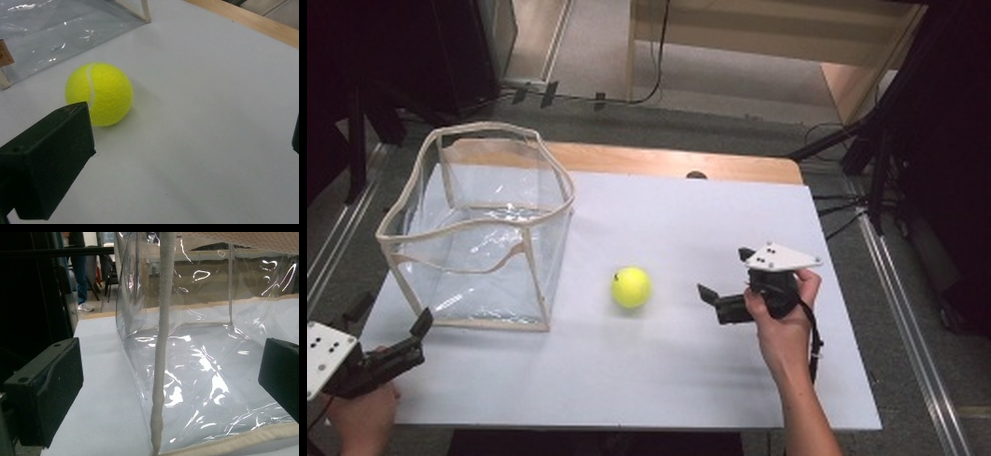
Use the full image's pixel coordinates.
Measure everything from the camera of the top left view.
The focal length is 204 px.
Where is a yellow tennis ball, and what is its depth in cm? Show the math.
Position in the image: (98, 93)
Endpoints: (75, 71), (126, 114)
Span in the image = √((126 − 75)² + (114 − 71)²) = 67 px
Physical span ≈ 6.5 cm
Depth = focal length × physical span / span in the image = 204 × 6.5 / 67 = 19.8 cm
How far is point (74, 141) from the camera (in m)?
0.075
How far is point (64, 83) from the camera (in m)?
0.271
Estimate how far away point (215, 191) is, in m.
0.188
